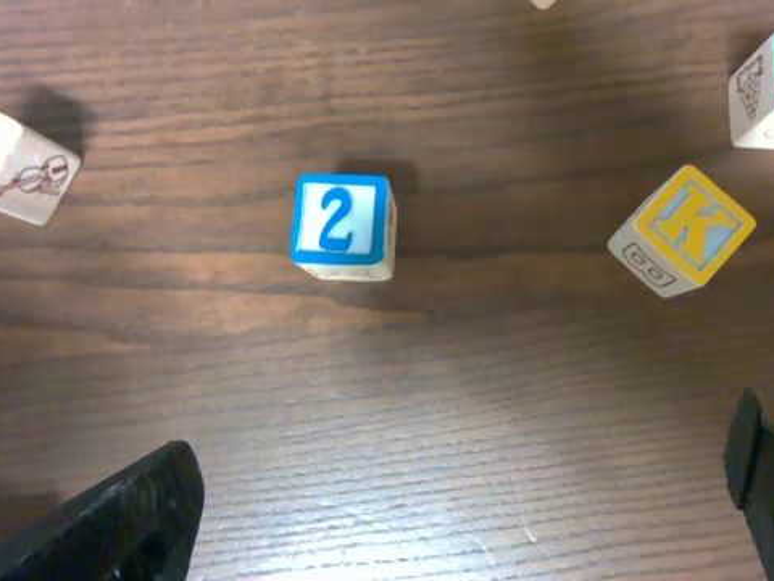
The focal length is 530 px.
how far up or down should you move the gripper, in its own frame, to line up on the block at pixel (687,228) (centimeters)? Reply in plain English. Roughly 1.9 cm up.
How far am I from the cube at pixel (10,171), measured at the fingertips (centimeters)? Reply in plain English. Roughly 18.4 cm.
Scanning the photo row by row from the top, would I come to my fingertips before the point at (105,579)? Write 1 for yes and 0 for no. 1.
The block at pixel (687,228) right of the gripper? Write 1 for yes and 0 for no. 1
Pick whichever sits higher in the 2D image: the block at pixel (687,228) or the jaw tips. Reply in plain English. The block at pixel (687,228) is higher in the 2D image.
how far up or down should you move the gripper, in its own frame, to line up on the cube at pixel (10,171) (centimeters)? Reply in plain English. You'd move 3.4 cm up.
